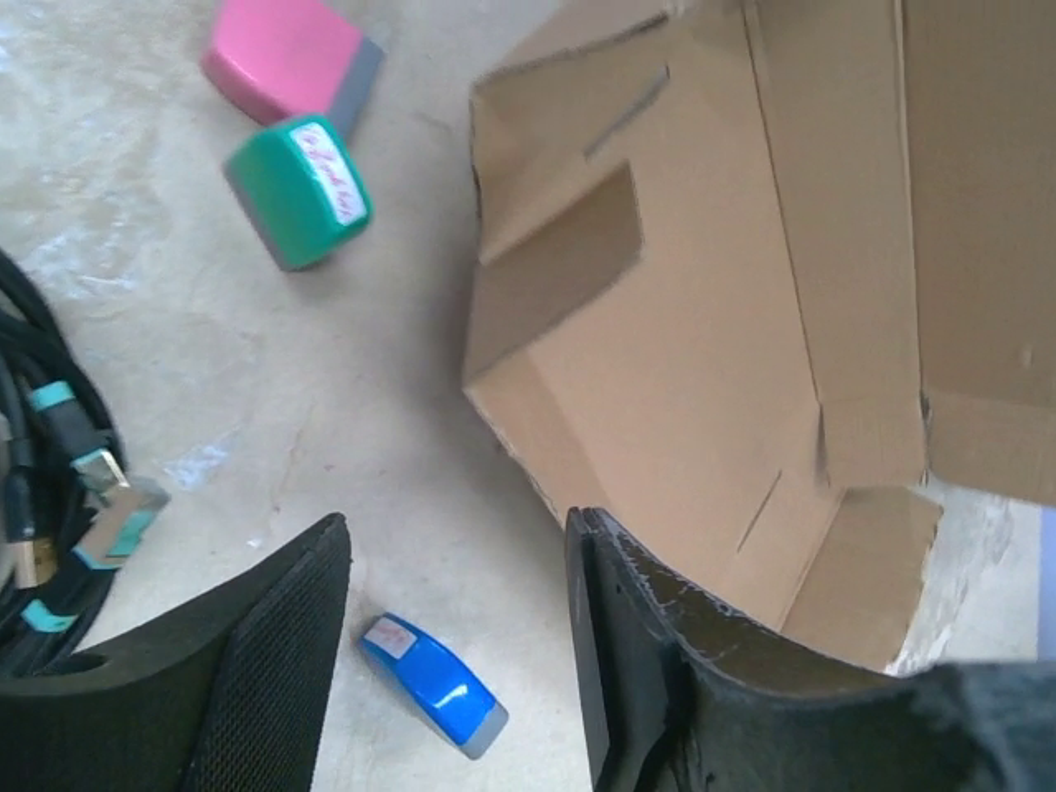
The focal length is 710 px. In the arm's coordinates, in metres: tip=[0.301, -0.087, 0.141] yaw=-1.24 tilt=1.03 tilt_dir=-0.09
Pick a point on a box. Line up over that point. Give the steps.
Box: pixel (837, 268)
Going straight down, the gripper lands at: (276, 486)
Gap right in the image ~ 0.271 m
Gap up in the image ~ 0.109 m
Image right, in the arm's axes = (cos(yaw), sin(yaw)) = (cos(-1.24), sin(-1.24)) = (0.325, -0.946)
Image up, in the arm's axes = (-sin(yaw), cos(yaw)) = (0.946, 0.325)
Move = gap right * image right + gap up * image up = 0.271 * (0.325, -0.946) + 0.109 * (0.946, 0.325) = (0.191, -0.221) m
Target = tip + move = (0.301, -0.087) + (0.191, -0.221) = (0.492, -0.308) m
Length of the move = sqrt(0.191**2 + (-0.221)**2) = 0.292 m
Lined up before moving (within 0.02 m)? 0.292 >= 0.02, so no
